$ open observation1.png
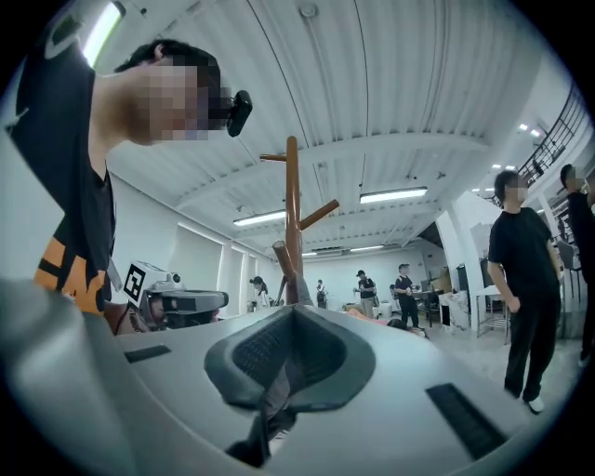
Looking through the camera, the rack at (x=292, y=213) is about 0.9 ft away.
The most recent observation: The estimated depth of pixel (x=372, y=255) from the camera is 15.7 ft.
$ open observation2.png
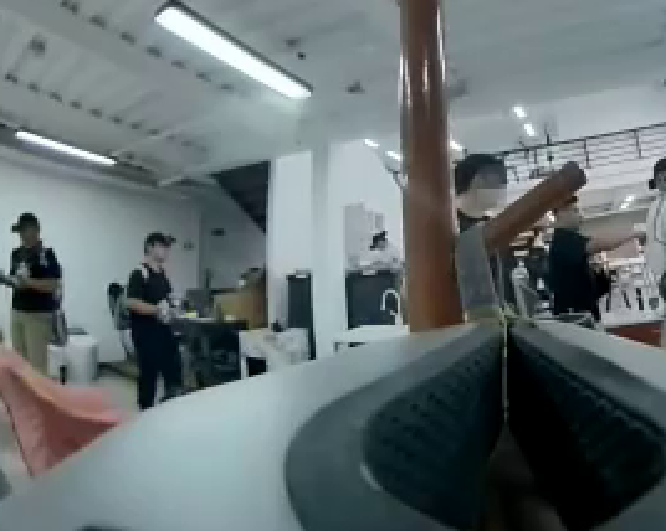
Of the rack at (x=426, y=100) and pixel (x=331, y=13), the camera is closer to the rack at (x=426, y=100).
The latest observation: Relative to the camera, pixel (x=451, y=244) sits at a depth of 0.7 ft.
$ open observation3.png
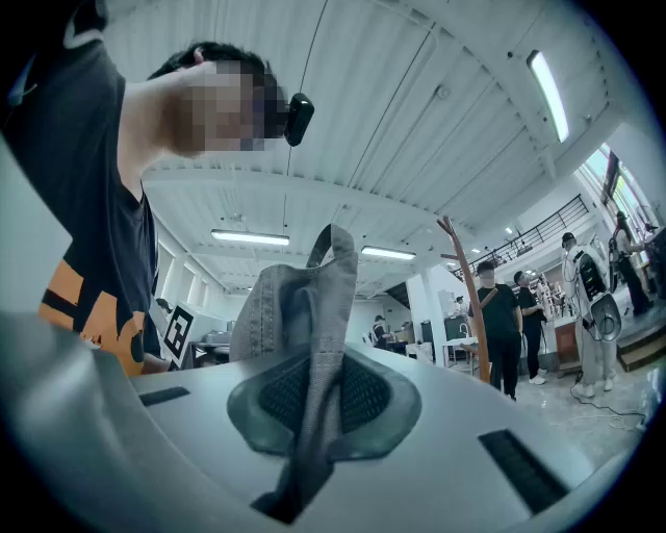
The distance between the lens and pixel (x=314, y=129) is 3.9 ft.
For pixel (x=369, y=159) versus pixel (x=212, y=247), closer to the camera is pixel (x=369, y=159).
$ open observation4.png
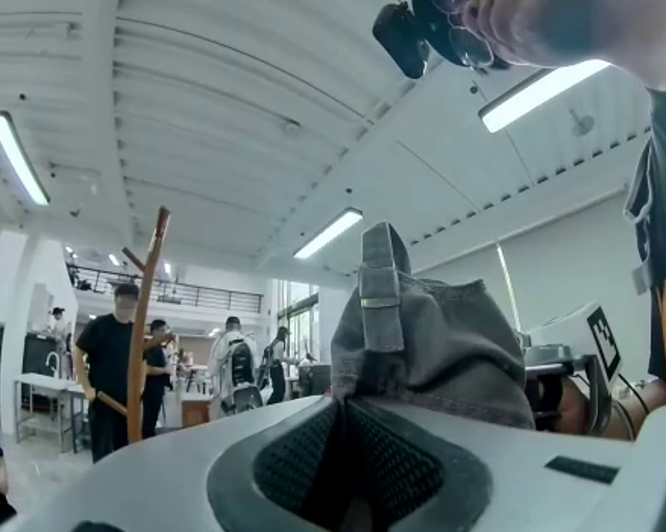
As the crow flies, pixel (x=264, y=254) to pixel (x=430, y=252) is 8.5 ft.
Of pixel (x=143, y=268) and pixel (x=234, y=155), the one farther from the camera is pixel (x=234, y=155).
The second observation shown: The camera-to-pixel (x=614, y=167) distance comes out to 12.1 ft.
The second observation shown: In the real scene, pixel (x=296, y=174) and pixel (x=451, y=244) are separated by 14.9 ft, point to point.
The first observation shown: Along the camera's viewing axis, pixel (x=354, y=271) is 15.5 ft out.
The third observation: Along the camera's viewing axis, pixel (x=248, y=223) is 7.7 ft out.
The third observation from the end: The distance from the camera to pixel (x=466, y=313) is 0.7 ft.
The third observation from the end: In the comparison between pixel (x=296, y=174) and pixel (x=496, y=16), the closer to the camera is pixel (x=496, y=16).
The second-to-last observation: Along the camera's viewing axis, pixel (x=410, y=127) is 3.7 ft out.
